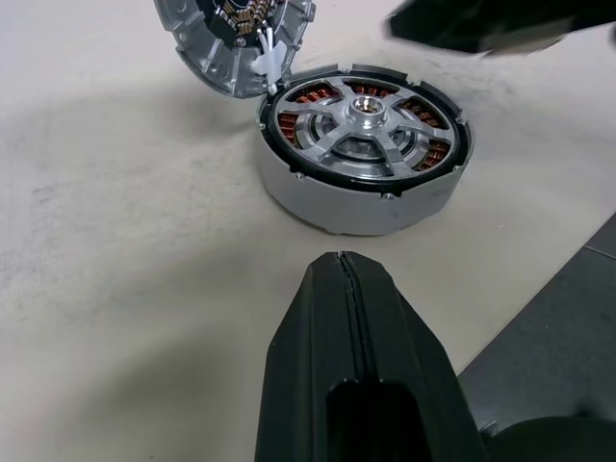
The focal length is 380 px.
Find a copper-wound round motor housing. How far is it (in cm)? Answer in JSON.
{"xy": [364, 153], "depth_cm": 16.1}
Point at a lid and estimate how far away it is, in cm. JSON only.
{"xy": [238, 45], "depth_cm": 15.8}
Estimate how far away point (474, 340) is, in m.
0.13
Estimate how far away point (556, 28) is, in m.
0.12
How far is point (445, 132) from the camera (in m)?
0.17
